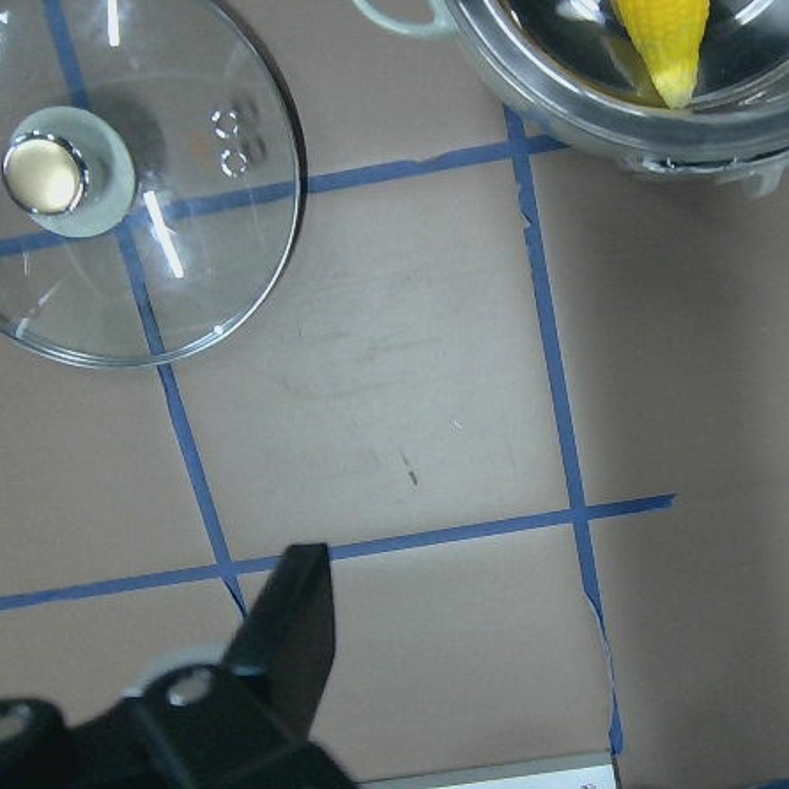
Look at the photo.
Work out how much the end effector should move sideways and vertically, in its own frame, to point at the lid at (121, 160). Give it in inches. The sideways and vertical offset from the gripper's axis to the lid at (121, 160) is 9.3in to the left and 3.4in up.
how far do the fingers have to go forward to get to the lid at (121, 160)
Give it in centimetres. Estimated 31.1cm.
